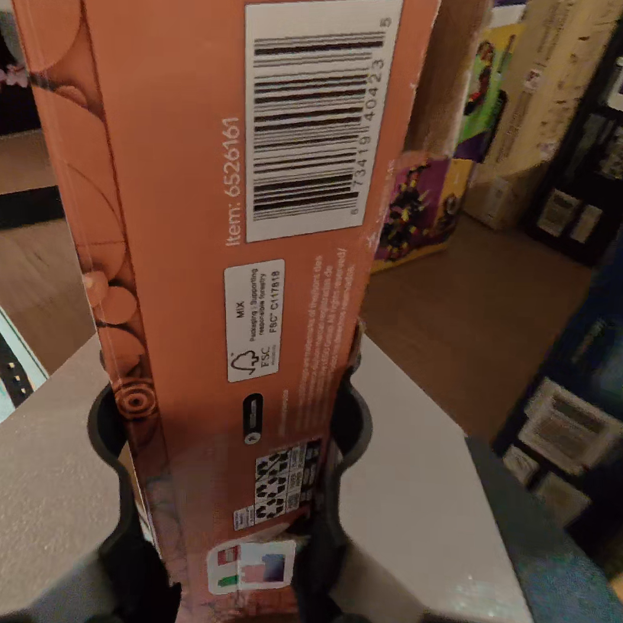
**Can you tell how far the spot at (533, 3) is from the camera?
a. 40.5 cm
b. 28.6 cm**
a.

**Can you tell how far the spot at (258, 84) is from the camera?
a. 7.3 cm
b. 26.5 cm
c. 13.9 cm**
a.

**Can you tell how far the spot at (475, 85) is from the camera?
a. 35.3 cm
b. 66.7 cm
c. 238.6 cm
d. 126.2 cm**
a.

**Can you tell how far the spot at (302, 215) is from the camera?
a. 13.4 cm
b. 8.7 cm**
b.

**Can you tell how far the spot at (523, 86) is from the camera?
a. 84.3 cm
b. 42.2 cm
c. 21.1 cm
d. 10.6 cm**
b.

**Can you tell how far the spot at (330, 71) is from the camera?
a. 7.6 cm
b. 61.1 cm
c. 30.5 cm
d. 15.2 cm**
a.

